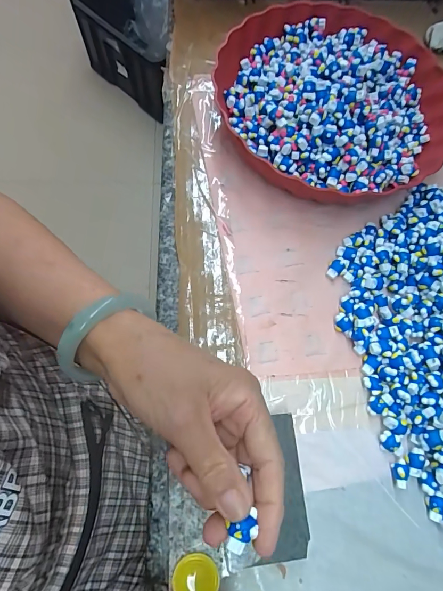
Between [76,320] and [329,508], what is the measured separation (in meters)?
0.23

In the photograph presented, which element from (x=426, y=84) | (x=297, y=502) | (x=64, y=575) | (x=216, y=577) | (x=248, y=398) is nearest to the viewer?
(x=248, y=398)

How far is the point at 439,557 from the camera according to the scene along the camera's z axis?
25.0cm

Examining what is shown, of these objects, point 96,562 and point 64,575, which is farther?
point 96,562

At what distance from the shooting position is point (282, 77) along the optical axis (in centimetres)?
37.9

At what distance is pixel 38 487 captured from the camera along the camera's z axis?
0.729 ft

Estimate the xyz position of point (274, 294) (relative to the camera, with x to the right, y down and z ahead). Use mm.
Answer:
(49, 0, 323)

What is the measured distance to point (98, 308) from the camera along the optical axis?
20.4cm

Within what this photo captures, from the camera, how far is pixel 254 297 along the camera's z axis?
0.32 metres

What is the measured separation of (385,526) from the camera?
256 millimetres

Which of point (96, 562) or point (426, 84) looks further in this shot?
point (426, 84)

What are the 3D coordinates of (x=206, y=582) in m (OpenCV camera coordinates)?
(-0.009, 0.179, 0.209)

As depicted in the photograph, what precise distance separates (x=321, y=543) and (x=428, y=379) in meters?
0.15

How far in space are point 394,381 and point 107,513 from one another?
0.28m

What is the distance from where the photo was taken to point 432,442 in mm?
267

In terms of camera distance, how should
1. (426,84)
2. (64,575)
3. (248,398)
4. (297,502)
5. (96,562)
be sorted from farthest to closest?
1. (426,84)
2. (96,562)
3. (64,575)
4. (297,502)
5. (248,398)

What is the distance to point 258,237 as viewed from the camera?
34.6cm

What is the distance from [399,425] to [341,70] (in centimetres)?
35.1

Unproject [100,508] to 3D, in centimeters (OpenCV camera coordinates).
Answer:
(-11.0, 19.3, 31.1)

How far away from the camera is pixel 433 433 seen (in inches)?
10.59

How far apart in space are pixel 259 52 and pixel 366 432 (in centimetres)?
40.8

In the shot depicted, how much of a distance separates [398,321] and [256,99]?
0.26 m

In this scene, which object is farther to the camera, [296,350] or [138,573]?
[138,573]
